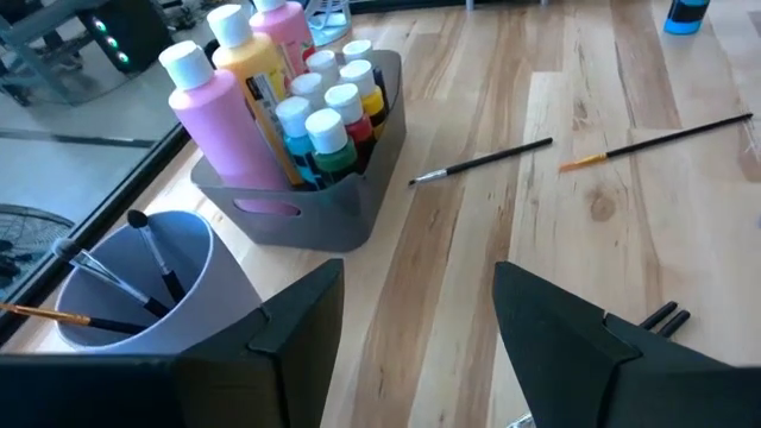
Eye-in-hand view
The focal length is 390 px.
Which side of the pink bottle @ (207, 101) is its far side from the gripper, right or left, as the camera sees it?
left
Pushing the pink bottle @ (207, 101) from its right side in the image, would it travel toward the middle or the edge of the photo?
the edge
